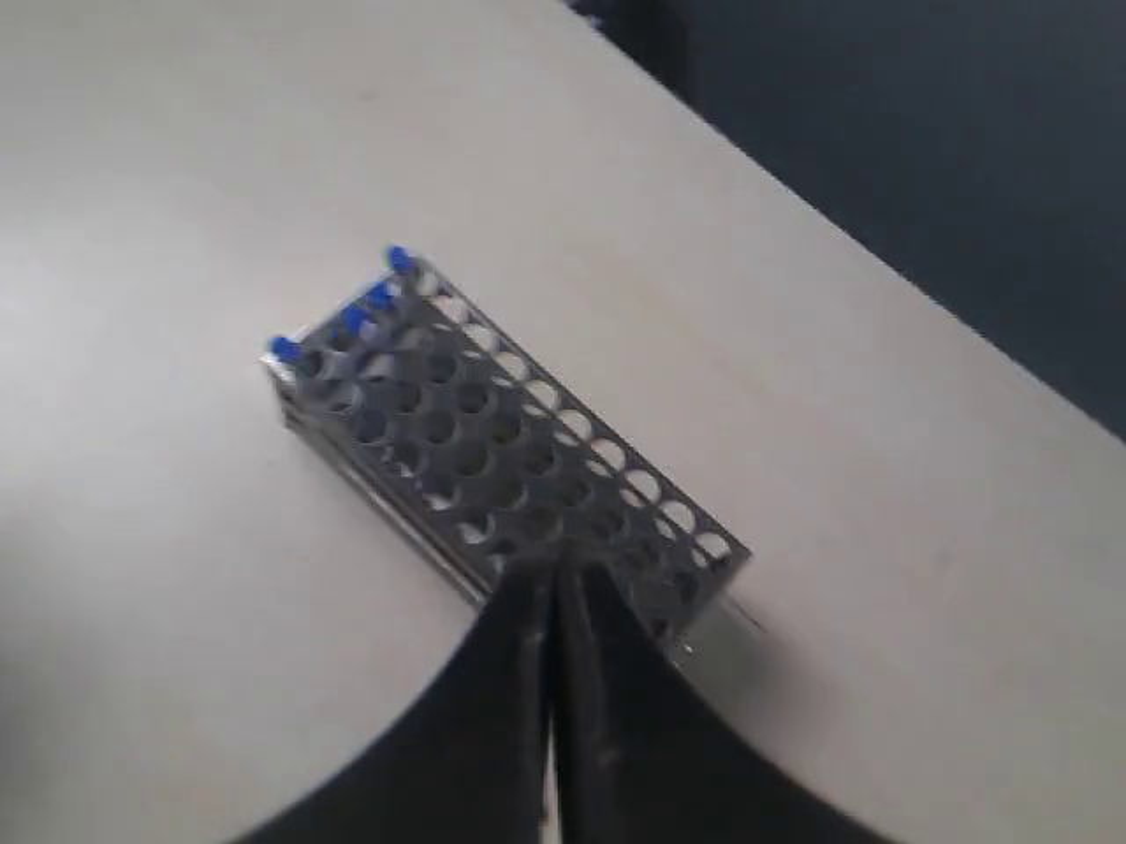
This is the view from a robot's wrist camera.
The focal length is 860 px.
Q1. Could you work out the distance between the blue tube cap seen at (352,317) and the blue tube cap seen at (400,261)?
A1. ~4.5 cm

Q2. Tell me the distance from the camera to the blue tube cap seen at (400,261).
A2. ~51.0 cm

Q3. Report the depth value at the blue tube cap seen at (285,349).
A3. ~48.0 cm

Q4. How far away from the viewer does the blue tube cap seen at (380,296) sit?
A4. ~50.0 cm

